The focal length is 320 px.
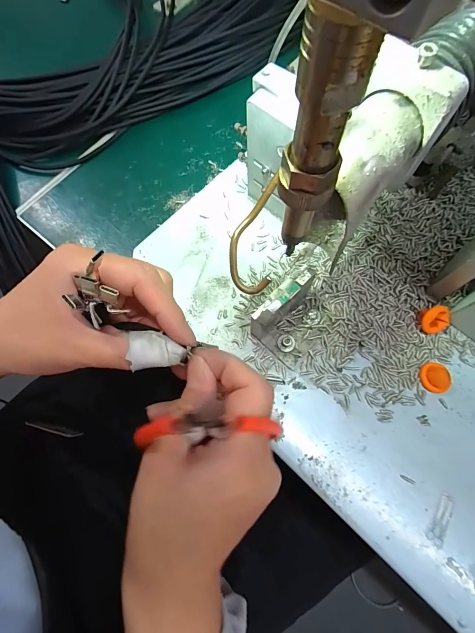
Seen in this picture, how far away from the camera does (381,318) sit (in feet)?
0.766

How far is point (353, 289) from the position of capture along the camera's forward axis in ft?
0.787

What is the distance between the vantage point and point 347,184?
131 mm

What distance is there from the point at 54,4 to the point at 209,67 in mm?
296

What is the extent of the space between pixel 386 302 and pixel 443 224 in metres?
0.083

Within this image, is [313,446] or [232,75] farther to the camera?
[232,75]

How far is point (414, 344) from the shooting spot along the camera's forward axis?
0.228 m

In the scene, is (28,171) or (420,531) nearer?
(420,531)

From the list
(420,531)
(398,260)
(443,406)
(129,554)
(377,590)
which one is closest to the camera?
(129,554)

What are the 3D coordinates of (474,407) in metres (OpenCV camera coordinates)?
(0.157, 0.060, 0.215)

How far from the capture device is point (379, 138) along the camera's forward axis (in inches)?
4.99

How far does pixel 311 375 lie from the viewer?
0.734 ft

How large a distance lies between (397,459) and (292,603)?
29.2 centimetres

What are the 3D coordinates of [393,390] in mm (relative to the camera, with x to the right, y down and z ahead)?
(105, 50, 219)

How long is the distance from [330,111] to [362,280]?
0.586 ft

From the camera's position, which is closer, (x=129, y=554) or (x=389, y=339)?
(x=129, y=554)

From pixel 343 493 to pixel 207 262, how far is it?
0.603ft

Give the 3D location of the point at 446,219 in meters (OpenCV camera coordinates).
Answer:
(0.164, -0.076, 0.255)

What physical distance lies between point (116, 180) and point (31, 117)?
0.095m

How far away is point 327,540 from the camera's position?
373mm

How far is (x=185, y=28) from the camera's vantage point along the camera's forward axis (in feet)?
1.057

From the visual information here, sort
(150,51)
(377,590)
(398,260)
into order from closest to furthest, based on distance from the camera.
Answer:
(398,260), (150,51), (377,590)

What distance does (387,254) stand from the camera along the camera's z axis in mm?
248
